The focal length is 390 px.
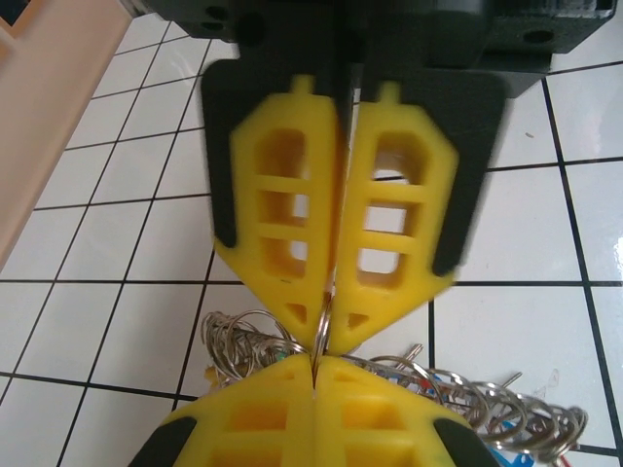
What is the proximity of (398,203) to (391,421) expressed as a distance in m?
0.042

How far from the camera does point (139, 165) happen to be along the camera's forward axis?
47.2 cm

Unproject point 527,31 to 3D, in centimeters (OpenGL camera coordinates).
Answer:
(4.9, 4.6, -8.5)

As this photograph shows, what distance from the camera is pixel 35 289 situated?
429mm

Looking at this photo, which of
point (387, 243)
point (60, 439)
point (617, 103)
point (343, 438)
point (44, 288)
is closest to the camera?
point (343, 438)

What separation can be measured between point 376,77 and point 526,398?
0.800 ft

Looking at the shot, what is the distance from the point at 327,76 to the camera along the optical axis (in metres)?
0.070

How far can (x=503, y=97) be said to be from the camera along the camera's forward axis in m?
0.064

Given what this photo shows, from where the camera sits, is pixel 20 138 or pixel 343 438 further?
pixel 20 138

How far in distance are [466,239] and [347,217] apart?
24 mm

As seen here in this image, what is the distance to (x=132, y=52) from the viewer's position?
0.619 meters

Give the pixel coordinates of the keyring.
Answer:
[322,331]

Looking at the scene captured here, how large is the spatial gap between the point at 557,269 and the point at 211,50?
1.658 ft

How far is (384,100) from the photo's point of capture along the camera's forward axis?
0.068 meters

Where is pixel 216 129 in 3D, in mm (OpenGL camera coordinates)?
(-19, 21, -77)

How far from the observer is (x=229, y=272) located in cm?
35.4

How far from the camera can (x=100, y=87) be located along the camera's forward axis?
0.597 m

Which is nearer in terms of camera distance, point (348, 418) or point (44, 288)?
point (348, 418)
